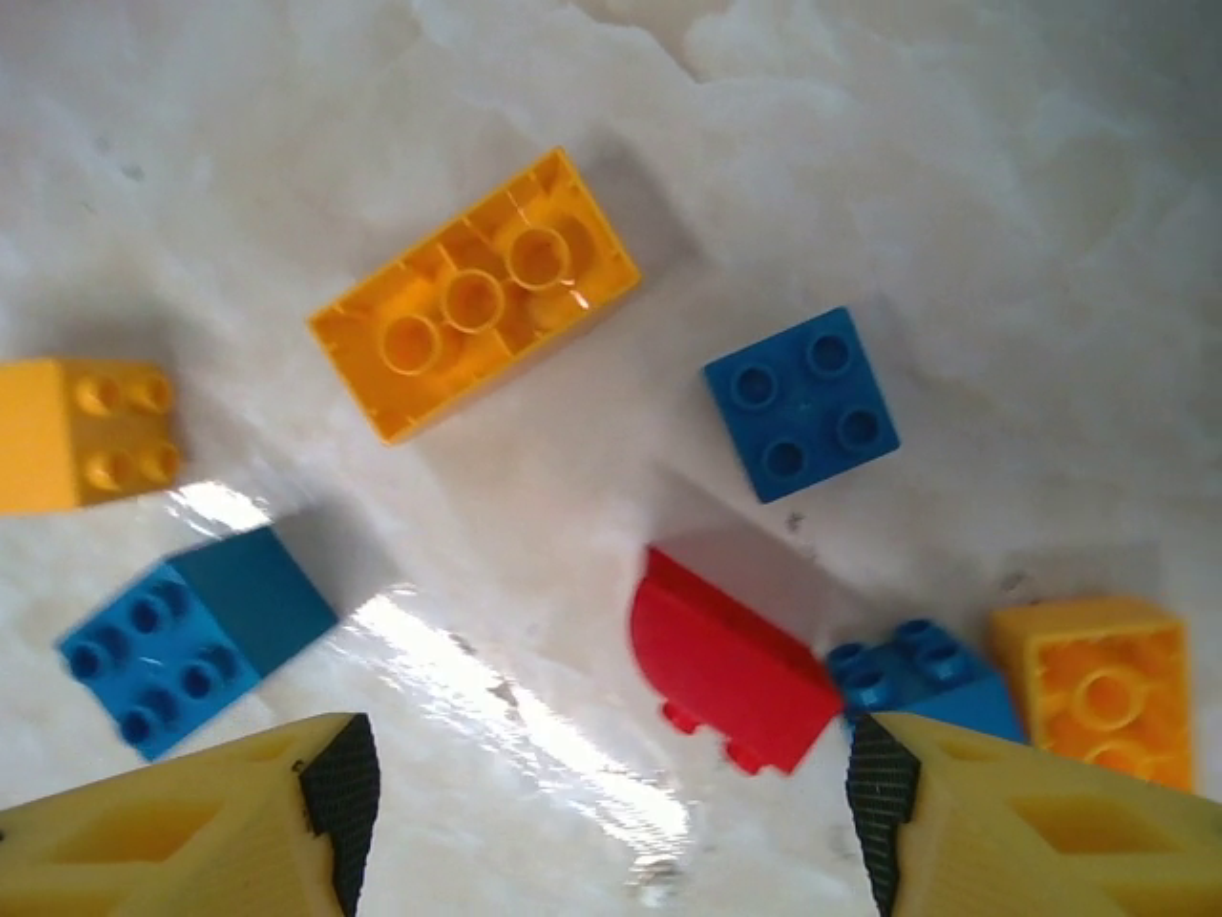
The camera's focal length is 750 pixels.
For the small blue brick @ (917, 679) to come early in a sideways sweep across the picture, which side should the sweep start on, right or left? right
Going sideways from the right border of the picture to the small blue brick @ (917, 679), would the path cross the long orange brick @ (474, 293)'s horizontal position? no
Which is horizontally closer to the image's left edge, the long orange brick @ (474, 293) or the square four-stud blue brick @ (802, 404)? the long orange brick
